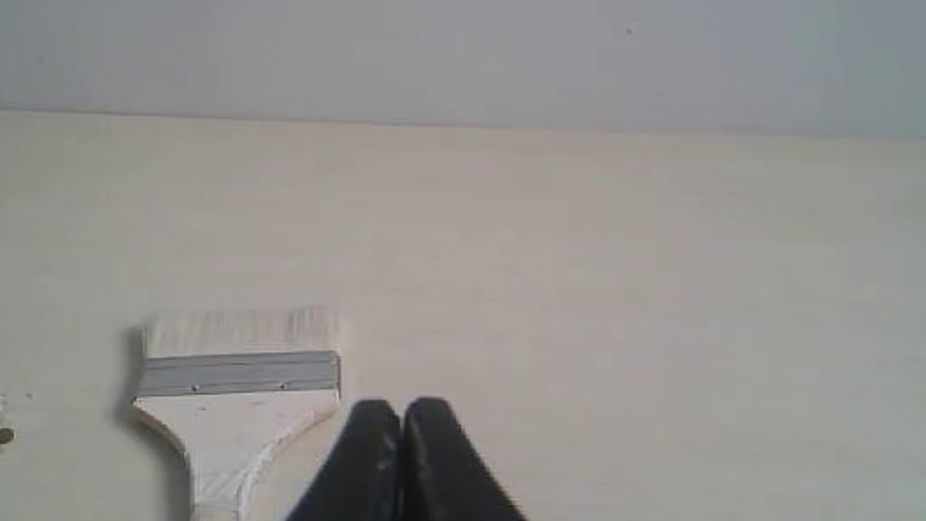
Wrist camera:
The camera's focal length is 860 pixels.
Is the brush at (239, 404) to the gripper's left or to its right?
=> left
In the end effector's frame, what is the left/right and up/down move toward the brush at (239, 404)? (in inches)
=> 2.9 in left; 5.8 in down
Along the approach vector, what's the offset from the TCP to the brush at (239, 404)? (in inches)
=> 9.8 in
